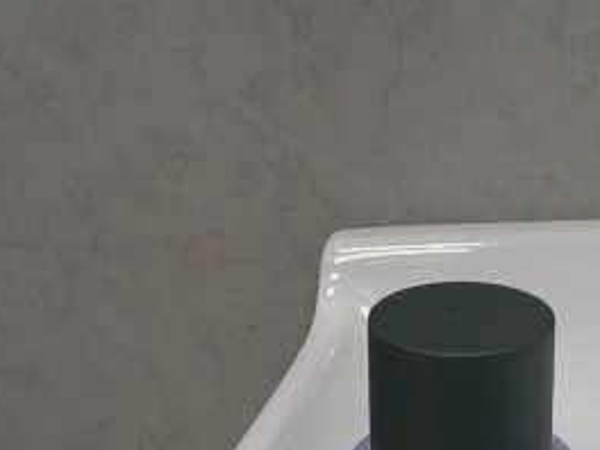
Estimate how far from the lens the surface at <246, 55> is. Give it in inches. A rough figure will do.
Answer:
16
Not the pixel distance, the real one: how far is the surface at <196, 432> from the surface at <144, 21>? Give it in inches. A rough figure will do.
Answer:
8
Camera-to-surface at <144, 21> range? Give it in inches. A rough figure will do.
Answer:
16
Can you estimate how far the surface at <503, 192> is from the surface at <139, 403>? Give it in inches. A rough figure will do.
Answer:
9
